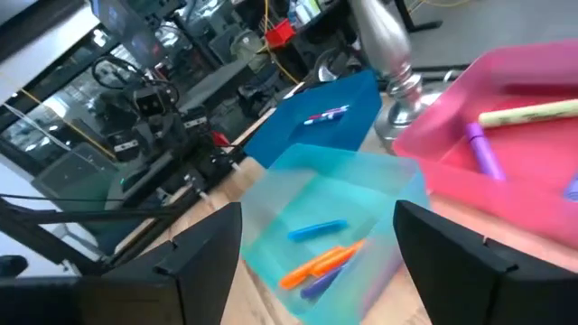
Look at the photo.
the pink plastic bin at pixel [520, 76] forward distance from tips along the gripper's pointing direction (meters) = 0.263
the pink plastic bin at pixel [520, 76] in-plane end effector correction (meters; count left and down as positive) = (-0.258, -0.031)
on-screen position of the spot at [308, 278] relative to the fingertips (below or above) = below
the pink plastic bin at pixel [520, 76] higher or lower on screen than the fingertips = higher
